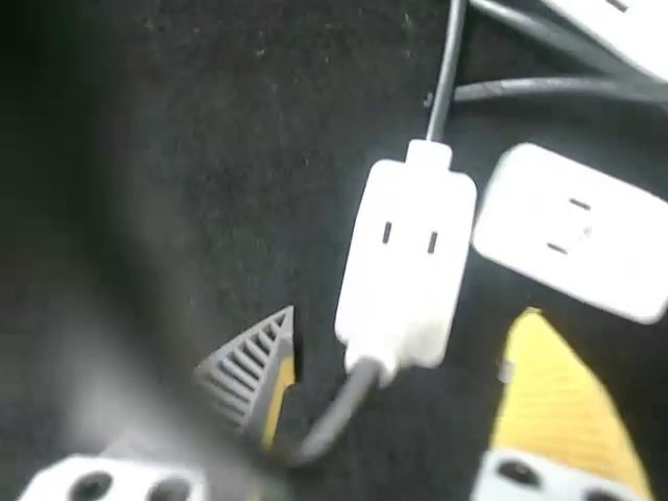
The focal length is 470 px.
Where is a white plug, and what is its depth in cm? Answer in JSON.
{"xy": [411, 234], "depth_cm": 11.8}
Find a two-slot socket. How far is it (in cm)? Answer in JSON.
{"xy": [388, 224], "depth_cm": 11.9}
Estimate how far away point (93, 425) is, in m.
0.151
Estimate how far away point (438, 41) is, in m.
0.133
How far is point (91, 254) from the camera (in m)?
0.145
